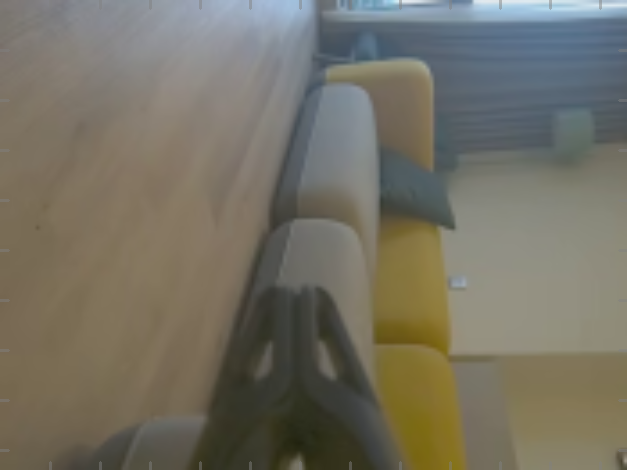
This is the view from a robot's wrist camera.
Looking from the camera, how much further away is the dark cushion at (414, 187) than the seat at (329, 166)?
approximately 0.71 m

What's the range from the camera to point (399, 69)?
approximately 3.13 m

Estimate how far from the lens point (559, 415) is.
approximately 2.98 m

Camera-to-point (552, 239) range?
approximately 3.42 m

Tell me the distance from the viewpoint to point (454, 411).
approximately 2.19 m

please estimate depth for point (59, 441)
approximately 0.84 m

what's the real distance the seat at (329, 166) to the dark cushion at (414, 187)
approximately 0.85 m

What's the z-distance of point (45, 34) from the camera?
approximately 0.85 m

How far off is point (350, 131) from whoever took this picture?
approximately 2.57 m

